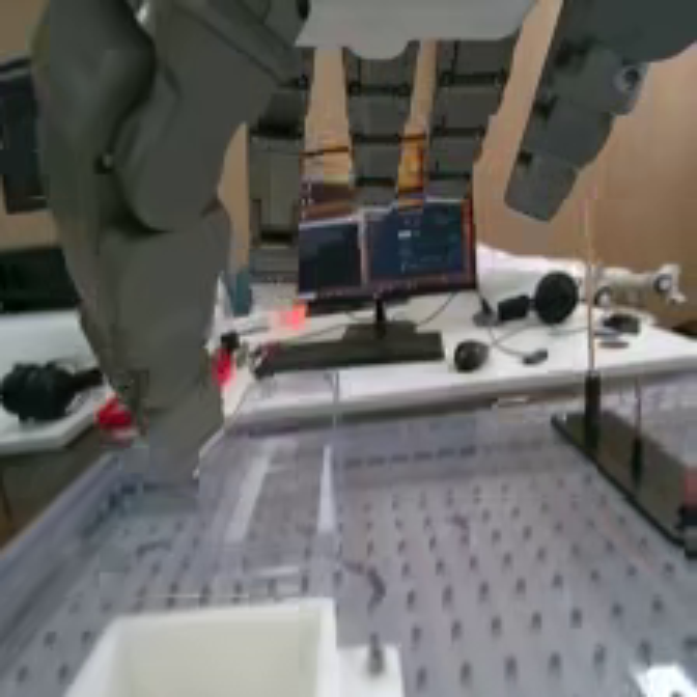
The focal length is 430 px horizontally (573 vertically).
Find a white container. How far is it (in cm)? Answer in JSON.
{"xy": [219, 642], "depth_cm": 19.3}
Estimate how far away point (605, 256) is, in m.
2.62
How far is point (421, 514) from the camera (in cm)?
35.4
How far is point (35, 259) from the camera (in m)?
1.11
